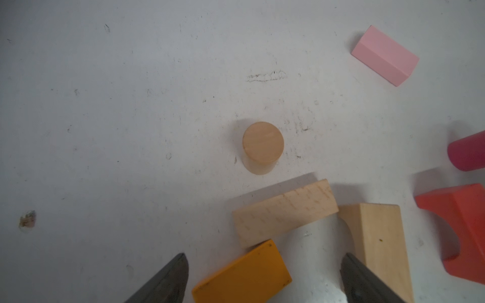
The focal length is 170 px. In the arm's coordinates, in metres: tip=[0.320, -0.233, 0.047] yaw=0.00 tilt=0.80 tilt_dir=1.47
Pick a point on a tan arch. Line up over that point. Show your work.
Tan arch: pixel (377, 244)
Where the gripper would land: (256, 258)
Error right in the picture ≈ 0.075 m
Error up in the picture ≈ 0.009 m
Picture right, in the arm's axes = (cos(yaw), sin(yaw)) = (cos(0.00), sin(0.00)) = (1.000, 0.000)
Picture up, in the arm's axes = (-sin(yaw), cos(yaw)) = (0.000, 1.000)
Move = error right · picture right + error up · picture up = 0.075 · (1.000, 0.000) + 0.009 · (0.000, 1.000) = (0.075, 0.009) m
New position = tip + move = (0.320, -0.233) + (0.075, 0.009) = (0.395, -0.224) m
Length of the move = √(0.075² + 0.009²) = 0.076 m
Lined up before the move (within 0.02 m)? 0.076 ≥ 0.02, so no
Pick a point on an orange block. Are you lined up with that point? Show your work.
Orange block: pixel (241, 275)
Where the gripper would land: (256, 258)
Error right in the picture ≈ -0.009 m
Error up in the picture ≈ -0.009 m
Picture right, in the arm's axes = (cos(yaw), sin(yaw)) = (cos(0.00), sin(0.00)) = (1.000, 0.000)
Picture up, in the arm's axes = (-sin(yaw), cos(yaw)) = (0.000, 1.000)
Move = error right · picture right + error up · picture up = -0.009 · (1.000, 0.000) + (-0.009) · (0.000, 1.000) = (-0.009, -0.009) m
New position = tip + move = (0.320, -0.233) + (-0.009, -0.009) = (0.311, -0.242) m
Length of the move = √((-0.009)² + (-0.009)²) = 0.013 m
Lined up (within 0.02 m)? 0.013 < 0.02, so yes
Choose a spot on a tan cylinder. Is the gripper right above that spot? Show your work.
Tan cylinder: pixel (262, 142)
Where the gripper would land: (256, 258)
Error right in the picture ≈ 0.003 m
Error up in the picture ≈ 0.069 m
Picture right, in the arm's axes = (cos(yaw), sin(yaw)) = (cos(0.00), sin(0.00)) = (1.000, 0.000)
Picture up, in the arm's axes = (-sin(yaw), cos(yaw)) = (0.000, 1.000)
Move = error right · picture right + error up · picture up = 0.003 · (1.000, 0.000) + 0.069 · (0.000, 1.000) = (0.003, 0.069) m
New position = tip + move = (0.320, -0.233) + (0.003, 0.069) = (0.323, -0.164) m
Length of the move = √(0.003² + 0.069²) = 0.069 m
Lined up (within 0.02 m)? 0.069 ≥ 0.02, so no
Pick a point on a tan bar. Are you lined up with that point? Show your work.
Tan bar: pixel (285, 212)
Where the gripper would land: (256, 258)
Error right in the picture ≈ 0.021 m
Error up in the picture ≈ 0.027 m
Picture right, in the arm's axes = (cos(yaw), sin(yaw)) = (cos(0.00), sin(0.00)) = (1.000, 0.000)
Picture up, in the arm's axes = (-sin(yaw), cos(yaw)) = (0.000, 1.000)
Move = error right · picture right + error up · picture up = 0.021 · (1.000, 0.000) + 0.027 · (0.000, 1.000) = (0.021, 0.027) m
New position = tip + move = (0.320, -0.233) + (0.021, 0.027) = (0.341, -0.206) m
Length of the move = √(0.021² + 0.027²) = 0.034 m
Lined up (within 0.02 m)? 0.034 ≥ 0.02, so no
